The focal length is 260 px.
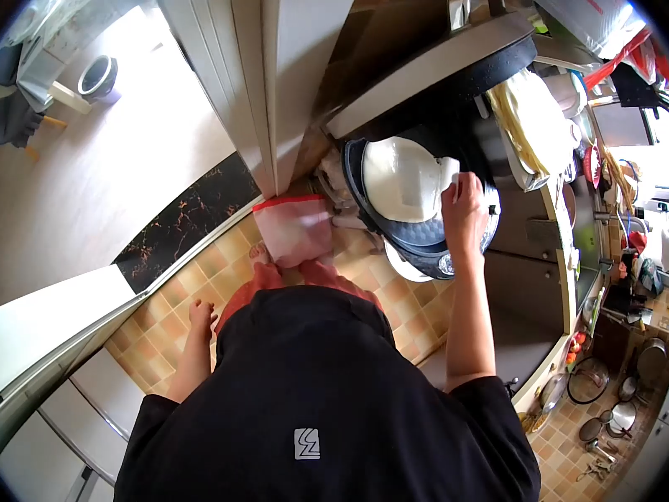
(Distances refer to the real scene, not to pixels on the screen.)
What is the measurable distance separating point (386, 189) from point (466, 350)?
0.318 metres

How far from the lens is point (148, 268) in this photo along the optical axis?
110.4 centimetres

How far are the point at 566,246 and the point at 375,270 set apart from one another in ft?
3.303

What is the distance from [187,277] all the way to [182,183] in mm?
487

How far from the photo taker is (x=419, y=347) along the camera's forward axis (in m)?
1.588

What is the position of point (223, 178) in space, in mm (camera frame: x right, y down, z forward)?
(-573, -379, 1213)

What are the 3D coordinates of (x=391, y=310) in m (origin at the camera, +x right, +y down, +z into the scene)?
(0.343, 0.354, 1.489)

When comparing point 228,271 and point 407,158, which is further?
point 228,271

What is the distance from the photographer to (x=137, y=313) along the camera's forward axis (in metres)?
1.094

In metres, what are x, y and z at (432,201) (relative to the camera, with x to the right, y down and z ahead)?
(0.207, -0.105, 0.511)

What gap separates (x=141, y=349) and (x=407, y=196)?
5.235ft

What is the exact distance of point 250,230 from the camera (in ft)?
4.008

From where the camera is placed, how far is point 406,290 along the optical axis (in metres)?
1.503

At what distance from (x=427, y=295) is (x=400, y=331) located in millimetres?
281

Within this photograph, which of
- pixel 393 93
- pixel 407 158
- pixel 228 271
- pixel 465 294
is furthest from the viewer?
pixel 228 271

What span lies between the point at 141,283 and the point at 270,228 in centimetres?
79.3

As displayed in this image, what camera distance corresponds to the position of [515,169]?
17.03 inches

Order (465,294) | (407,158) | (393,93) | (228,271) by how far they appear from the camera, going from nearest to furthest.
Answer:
(393,93)
(465,294)
(407,158)
(228,271)

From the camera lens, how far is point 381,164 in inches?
18.53

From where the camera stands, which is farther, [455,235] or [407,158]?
[407,158]

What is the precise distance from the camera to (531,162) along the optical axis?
0.370 metres

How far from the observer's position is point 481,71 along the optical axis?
0.142 metres
